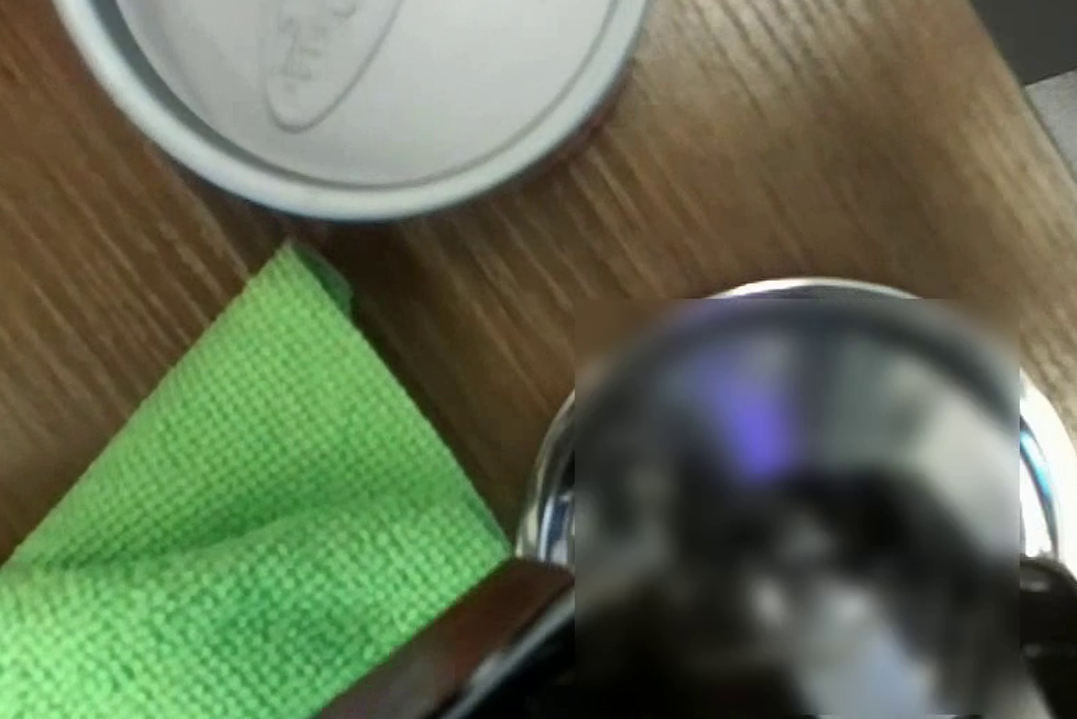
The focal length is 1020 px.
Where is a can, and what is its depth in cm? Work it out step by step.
Location: (357, 52)
Opposite edges: (92, 73), (621, 73)
Size in pixels = 621 − 92 = 529 px
Actual size ≈ 6.0 cm
Distance = focal length × actual size / size in pixels = 1020 × 6.0 / 529 = 11.6 cm
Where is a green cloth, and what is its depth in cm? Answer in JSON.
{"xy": [161, 665], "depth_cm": 14.2}
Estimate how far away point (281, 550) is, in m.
0.150
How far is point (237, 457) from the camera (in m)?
0.160
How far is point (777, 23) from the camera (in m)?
0.165
